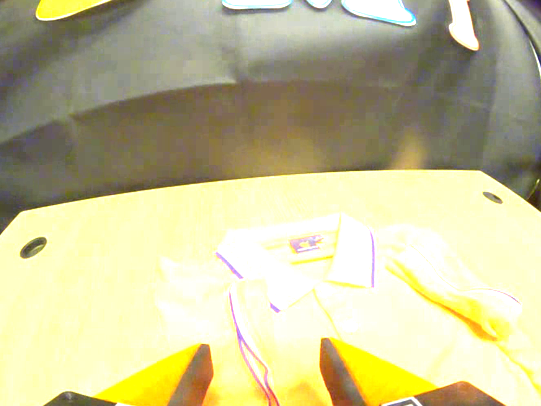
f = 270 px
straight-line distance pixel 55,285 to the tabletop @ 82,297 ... 56 millimetres
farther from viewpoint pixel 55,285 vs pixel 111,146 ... pixel 111,146
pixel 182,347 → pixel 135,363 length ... 49 millimetres
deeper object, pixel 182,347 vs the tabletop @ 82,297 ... the tabletop @ 82,297
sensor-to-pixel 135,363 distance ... 155 millimetres
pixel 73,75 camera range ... 330 millimetres
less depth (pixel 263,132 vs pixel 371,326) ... pixel 371,326
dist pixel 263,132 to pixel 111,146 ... 286 millimetres
